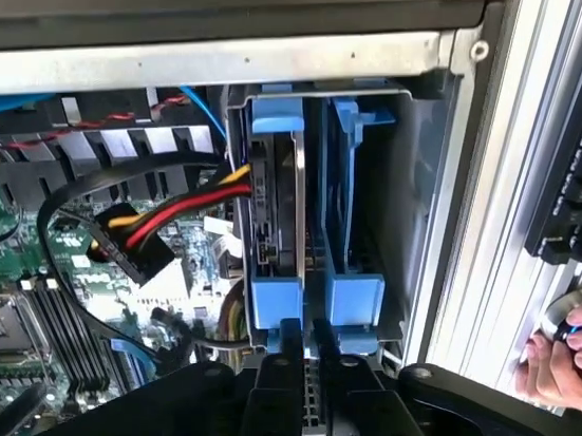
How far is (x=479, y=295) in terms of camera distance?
0.403 metres

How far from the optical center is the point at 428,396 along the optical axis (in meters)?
0.098

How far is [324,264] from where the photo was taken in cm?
19.0

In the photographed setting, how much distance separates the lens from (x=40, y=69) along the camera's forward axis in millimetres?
109

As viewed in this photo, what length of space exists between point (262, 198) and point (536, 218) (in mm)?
290

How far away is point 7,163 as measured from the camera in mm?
201

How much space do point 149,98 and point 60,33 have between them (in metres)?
0.075

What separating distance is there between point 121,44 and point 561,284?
434 mm

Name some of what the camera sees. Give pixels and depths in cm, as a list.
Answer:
- disk [279, 239]: 16.5 cm
- keyboard [577, 196]: 30.4 cm

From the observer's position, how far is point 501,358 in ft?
1.503

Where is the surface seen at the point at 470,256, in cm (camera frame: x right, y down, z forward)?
(16.0, 3.4, 37.6)

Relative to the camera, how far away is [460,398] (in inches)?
3.70

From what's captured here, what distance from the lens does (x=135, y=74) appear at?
0.364 feet

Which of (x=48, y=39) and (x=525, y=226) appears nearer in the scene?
(x=48, y=39)

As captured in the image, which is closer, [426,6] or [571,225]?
[426,6]

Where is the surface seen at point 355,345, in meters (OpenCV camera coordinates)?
(0.028, 0.056, 0.185)

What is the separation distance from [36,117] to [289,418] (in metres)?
0.178

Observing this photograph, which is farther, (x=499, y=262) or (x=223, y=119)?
(x=499, y=262)
